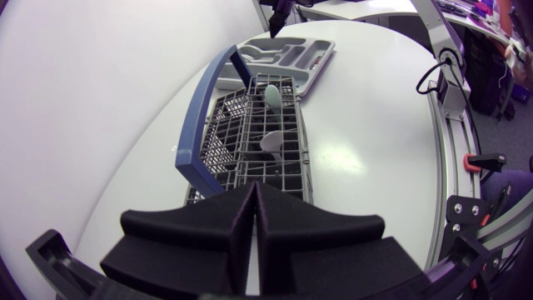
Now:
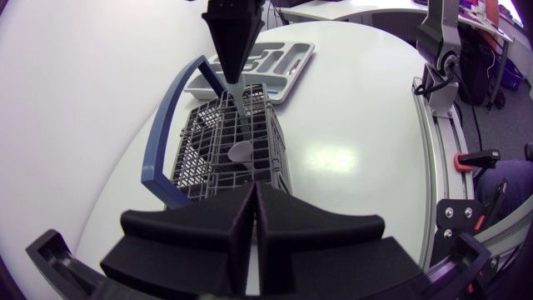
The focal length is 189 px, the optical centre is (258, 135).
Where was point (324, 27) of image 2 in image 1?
[342, 26]
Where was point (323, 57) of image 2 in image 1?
[342, 56]
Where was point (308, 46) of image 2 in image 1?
[329, 43]
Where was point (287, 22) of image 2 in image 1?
[305, 20]
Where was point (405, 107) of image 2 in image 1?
[419, 109]
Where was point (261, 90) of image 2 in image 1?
[290, 83]
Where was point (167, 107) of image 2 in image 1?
[206, 90]
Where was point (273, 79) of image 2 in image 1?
[295, 73]
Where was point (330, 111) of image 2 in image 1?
[348, 108]
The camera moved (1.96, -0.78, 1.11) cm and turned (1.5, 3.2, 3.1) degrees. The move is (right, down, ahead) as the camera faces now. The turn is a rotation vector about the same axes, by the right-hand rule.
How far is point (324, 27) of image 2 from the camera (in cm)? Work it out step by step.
In image 1: (342, 26)
Lens distortion: too large to triangulate
Depth by eye ≈ 67.6 cm
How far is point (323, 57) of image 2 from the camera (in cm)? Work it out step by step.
In image 1: (342, 56)
Lens distortion: too large to triangulate
Depth by eye ≈ 51.4 cm
